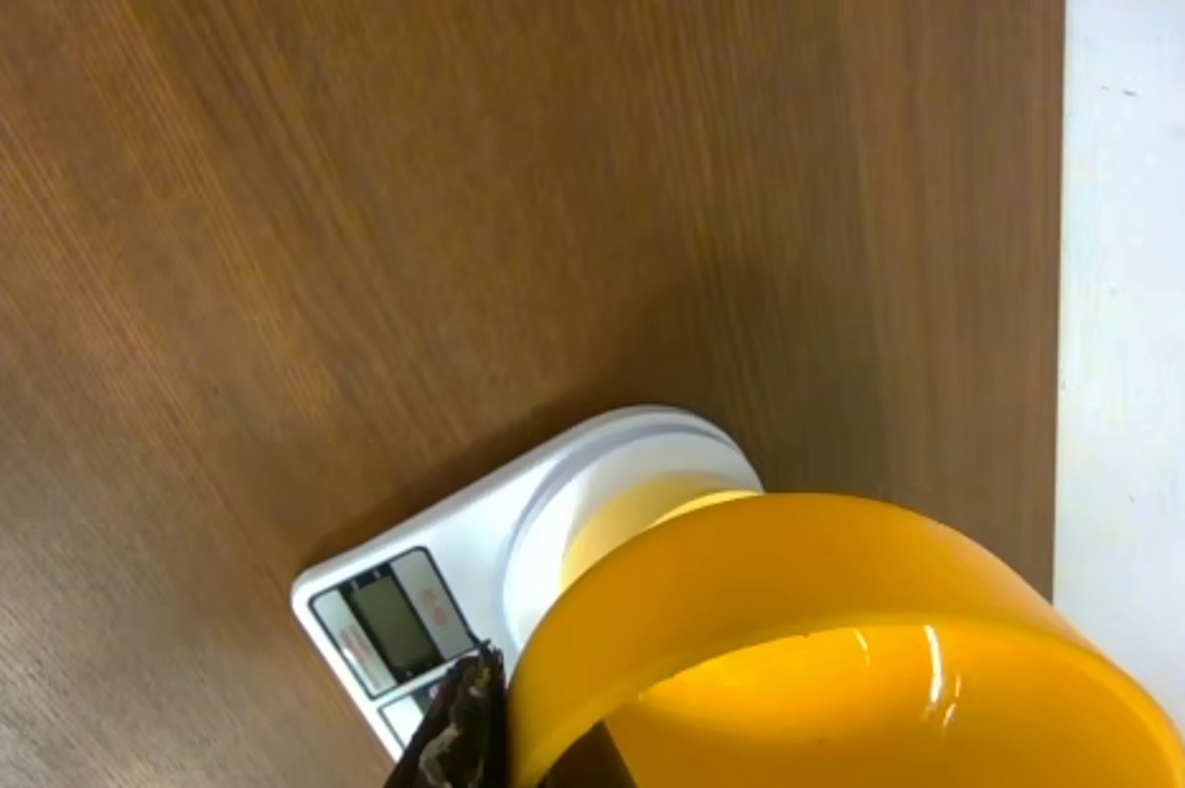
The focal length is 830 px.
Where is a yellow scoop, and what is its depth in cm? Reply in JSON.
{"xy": [850, 695], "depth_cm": 11.0}
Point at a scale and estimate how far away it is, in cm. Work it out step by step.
Location: (443, 588)
Opposite edges: (335, 675), (690, 415)
Size in the image = sqrt((690 - 335)**2 + (675 - 415)**2) = 440 px
Actual size ~ 20.2 cm
Distance = focal length * actual size / size in the image = 830 * 20.2 / 440 = 38.1 cm
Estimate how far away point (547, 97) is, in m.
0.33
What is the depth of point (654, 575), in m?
0.09
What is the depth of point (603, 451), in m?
0.37
